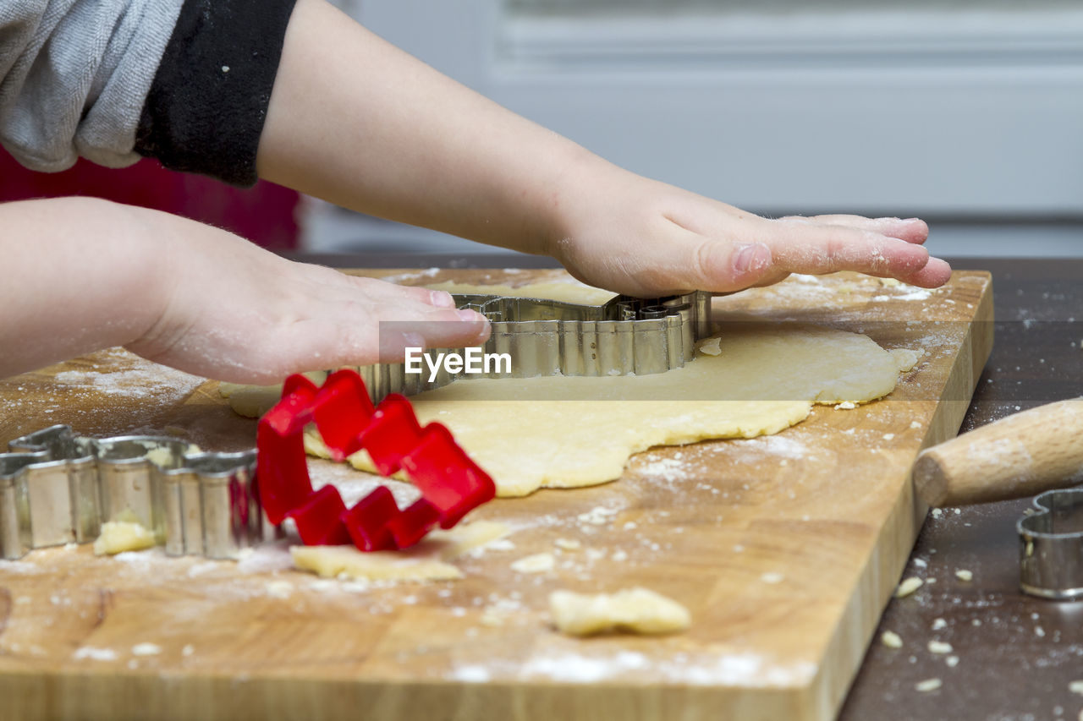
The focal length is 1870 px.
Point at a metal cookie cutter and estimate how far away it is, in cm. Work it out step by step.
Pixel: (568, 339)
Endpoints: (356, 368), (707, 319)
Span in the image = √((707 − 356)² + (368 − 319)²) = 354 px
Physical span ≈ 12.5 cm
Distance from the camera = focal length × physical span / span in the image = 1870 × 12.5 / 354 = 66.0 cm
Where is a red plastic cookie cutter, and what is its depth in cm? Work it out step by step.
Pixel: (386, 454)
Endpoints: (258, 434), (492, 497)
Span in the image = √((492 − 258)² + (497 − 434)²) = 242 px
Physical span ≈ 6.7 cm
Distance from the camera = focal length × physical span / span in the image = 1870 × 6.7 / 242 = 51.8 cm
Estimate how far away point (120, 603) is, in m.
0.496
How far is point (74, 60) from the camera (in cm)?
65.3
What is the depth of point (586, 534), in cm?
52.6
